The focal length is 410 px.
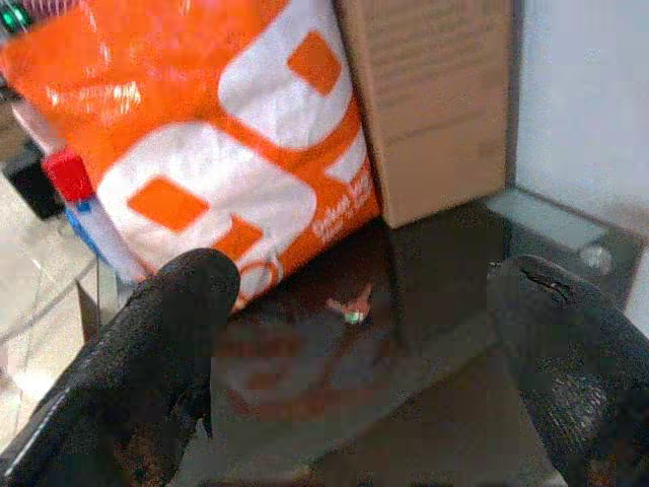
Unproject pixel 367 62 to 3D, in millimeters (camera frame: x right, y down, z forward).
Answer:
(39, -186, 415)

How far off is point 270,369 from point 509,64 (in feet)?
1.378

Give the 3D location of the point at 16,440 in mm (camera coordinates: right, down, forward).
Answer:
(-41, 26, 54)

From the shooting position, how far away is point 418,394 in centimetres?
36.5

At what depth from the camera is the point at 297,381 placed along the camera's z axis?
39.9 centimetres

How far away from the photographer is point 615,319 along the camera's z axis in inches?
2.75

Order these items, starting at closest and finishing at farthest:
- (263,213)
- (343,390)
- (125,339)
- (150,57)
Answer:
(125,339)
(150,57)
(343,390)
(263,213)

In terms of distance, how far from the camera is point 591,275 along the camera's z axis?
1.371 feet

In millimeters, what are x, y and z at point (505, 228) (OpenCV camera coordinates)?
(214, -20, 496)

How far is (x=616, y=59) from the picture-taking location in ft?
1.279

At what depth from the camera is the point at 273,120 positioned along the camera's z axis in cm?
39.5

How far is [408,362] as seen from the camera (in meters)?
0.389

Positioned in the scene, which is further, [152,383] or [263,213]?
[263,213]

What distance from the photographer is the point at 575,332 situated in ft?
0.231

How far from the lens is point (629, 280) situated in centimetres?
43.3

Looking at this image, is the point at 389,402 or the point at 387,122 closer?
the point at 389,402

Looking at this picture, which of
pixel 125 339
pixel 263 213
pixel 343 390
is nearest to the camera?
pixel 125 339

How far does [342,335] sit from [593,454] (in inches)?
14.52

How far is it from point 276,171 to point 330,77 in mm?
109

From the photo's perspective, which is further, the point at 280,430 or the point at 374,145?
the point at 374,145

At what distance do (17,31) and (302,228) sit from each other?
304 millimetres

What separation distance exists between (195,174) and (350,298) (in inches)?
8.25

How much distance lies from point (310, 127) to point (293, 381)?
0.254m
